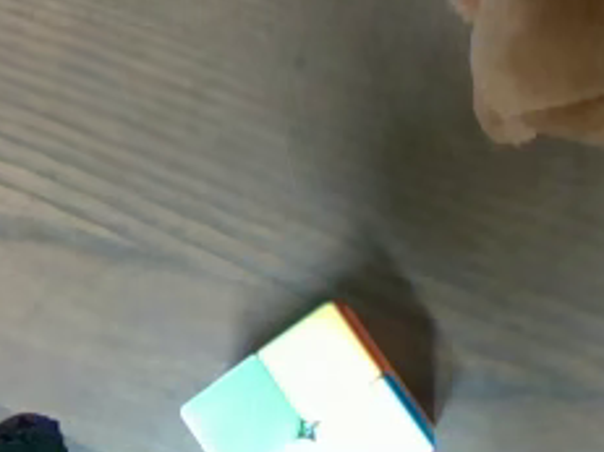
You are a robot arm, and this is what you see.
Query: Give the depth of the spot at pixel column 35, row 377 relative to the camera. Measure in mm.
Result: 299
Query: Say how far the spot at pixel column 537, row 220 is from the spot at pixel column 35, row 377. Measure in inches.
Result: 6.8
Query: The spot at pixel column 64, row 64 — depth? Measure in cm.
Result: 31.2
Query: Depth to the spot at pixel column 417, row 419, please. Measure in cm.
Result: 22.9
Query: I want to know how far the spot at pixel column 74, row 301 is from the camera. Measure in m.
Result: 0.301
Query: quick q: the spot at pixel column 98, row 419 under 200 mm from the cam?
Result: nope
